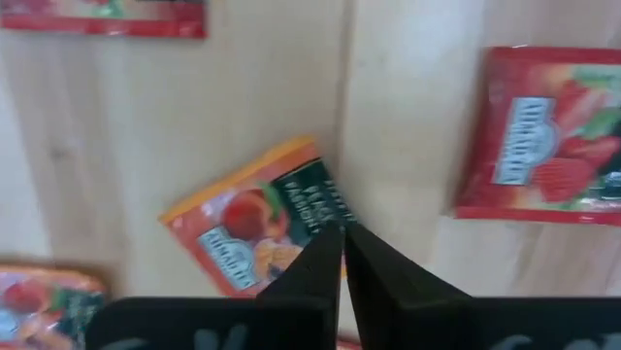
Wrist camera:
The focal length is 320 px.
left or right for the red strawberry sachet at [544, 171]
Right.

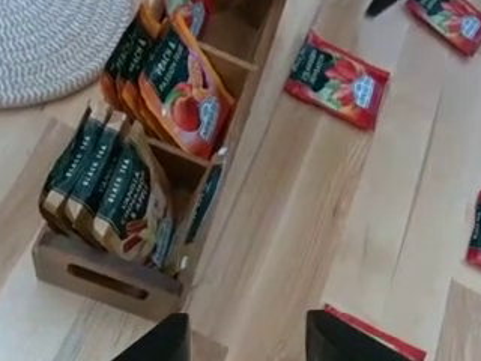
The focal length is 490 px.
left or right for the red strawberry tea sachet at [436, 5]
Right.

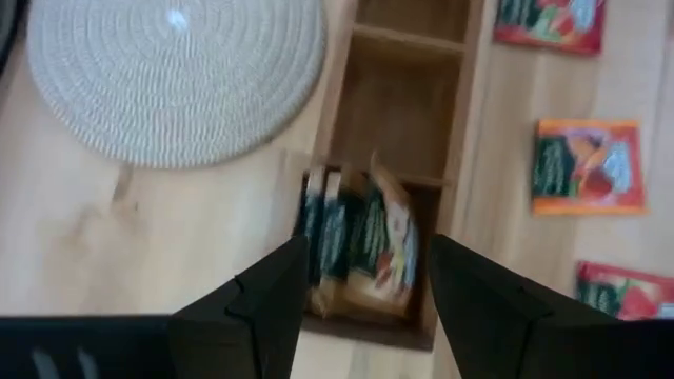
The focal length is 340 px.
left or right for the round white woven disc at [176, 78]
Left.

